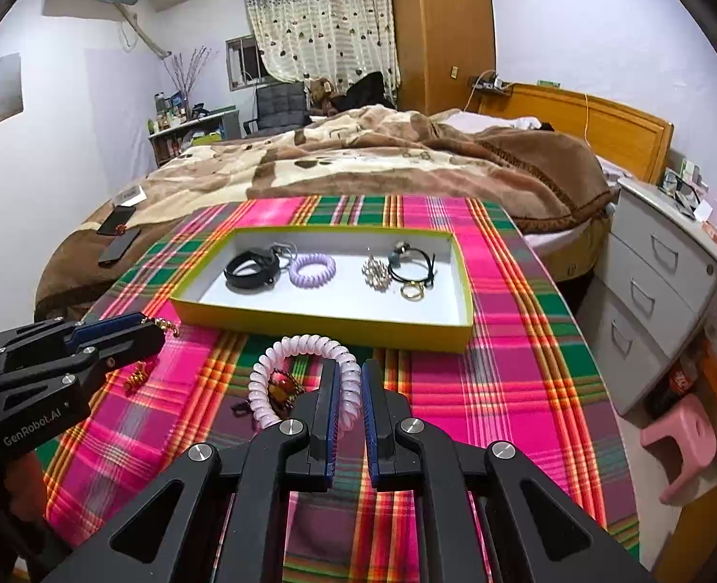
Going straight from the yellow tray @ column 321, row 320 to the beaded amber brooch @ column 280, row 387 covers 0.061 m.
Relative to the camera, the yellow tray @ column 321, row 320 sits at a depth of 0.226 m.
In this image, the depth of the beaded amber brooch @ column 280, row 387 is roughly 0.194 m.
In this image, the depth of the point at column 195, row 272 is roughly 0.292 m.
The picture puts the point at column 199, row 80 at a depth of 1.904 m.
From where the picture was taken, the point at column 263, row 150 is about 1.070 m away.
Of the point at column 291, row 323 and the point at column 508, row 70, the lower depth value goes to the point at column 291, row 323.
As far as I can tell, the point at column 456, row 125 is 1.398 m from the camera.
